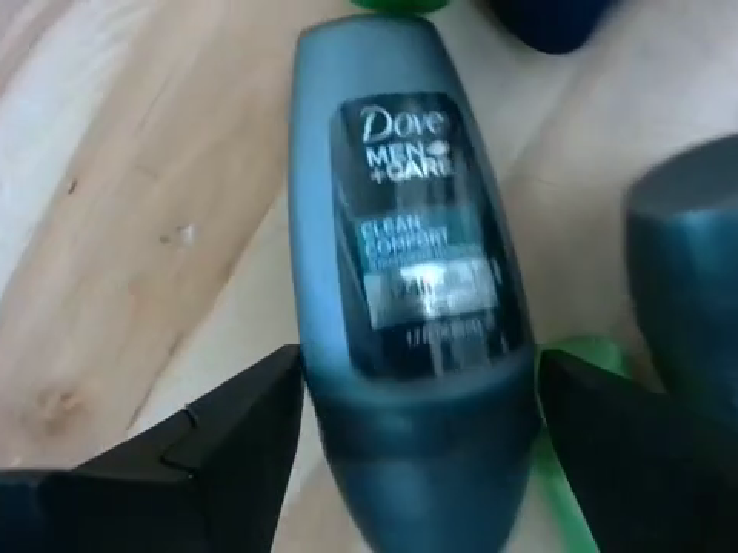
Q1. What distance separates the grey Dove roll-on at (411, 263) from the camera? Measure in centimeters.
A1. 8.7cm.

Q2. In this picture, how far from the camera is the spot at (700, 183)? Measure in centimeters.
A2. 9.5cm.

Q3. So how far away from us is the spot at (537, 381) in this picture? Measure in centimeters.
A3. 10.6cm.

Q4. If I'm looking through this camera, how far away is the spot at (686, 329)? Measure in centimeters.
A4. 9.7cm.

Q5. How far does the spot at (97, 185) sit from the grey Dove roll-on at (411, 263)? Measure in centimeters.
A5. 7.8cm.

Q6. From the camera, how far is the spot at (17, 274)? Measure in centimeters.
A6. 11.8cm.

Q7. The spot at (97, 185): more than 7.2cm from the lens or not? (Y/N)
A7. Y.

Q8. Camera-to-spot at (99, 286) range? Measure in centimeters.
A8. 12.0cm.

